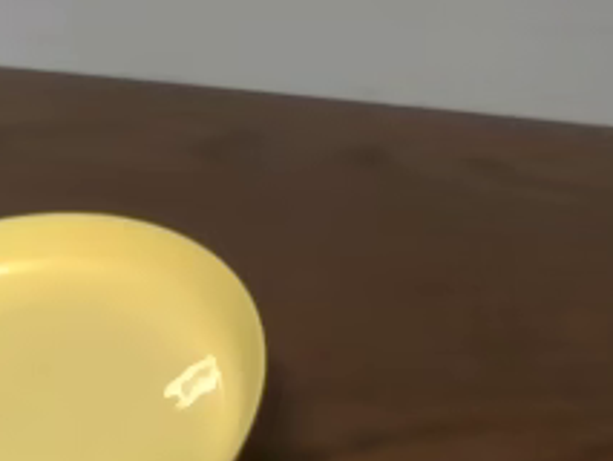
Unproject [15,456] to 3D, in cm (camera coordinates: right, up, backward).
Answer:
(-9.6, -7.4, -30.1)

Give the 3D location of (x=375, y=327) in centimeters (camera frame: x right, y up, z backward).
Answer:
(2.9, -4.2, -41.2)

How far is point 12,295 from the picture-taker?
351mm

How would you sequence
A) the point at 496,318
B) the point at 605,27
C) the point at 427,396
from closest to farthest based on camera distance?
the point at 427,396, the point at 496,318, the point at 605,27

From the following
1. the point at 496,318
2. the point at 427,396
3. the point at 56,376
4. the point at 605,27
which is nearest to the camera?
the point at 56,376

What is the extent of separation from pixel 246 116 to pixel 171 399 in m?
0.30

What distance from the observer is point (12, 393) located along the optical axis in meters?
0.32

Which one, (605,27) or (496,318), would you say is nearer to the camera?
(496,318)

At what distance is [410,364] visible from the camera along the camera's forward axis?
394 mm

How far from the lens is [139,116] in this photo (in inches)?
21.85

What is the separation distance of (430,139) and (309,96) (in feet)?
0.28

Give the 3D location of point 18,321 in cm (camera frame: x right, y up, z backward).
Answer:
(-10.9, -3.4, -34.4)

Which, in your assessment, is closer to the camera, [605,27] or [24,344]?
[24,344]

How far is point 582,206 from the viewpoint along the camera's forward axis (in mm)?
533

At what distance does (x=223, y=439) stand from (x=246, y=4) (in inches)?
14.03

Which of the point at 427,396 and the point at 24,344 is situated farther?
the point at 427,396

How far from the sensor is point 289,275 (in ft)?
1.43

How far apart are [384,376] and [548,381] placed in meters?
0.07

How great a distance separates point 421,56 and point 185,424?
1.192 feet

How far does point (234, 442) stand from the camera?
0.878 ft

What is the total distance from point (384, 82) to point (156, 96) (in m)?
0.15

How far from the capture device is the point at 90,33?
576 millimetres

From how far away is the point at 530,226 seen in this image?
506 millimetres
